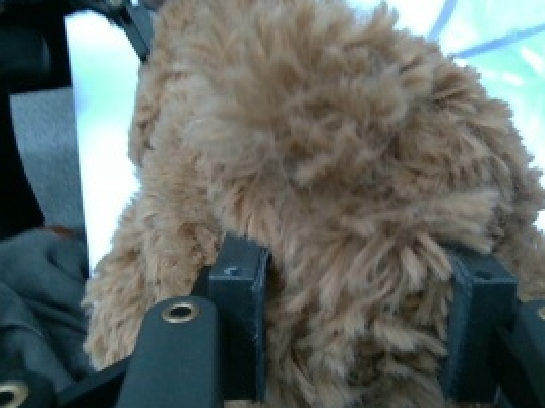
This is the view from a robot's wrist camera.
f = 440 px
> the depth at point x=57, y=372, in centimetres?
Roughly 33.6 cm from the viewpoint.
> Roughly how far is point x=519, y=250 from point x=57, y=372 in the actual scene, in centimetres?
Just about 34.3 cm.
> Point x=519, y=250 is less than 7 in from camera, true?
yes
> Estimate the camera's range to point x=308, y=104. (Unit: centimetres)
Roughly 8.7 cm from the viewpoint.
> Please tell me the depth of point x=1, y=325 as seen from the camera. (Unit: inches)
I'd say 13.2 in.
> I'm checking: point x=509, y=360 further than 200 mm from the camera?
no
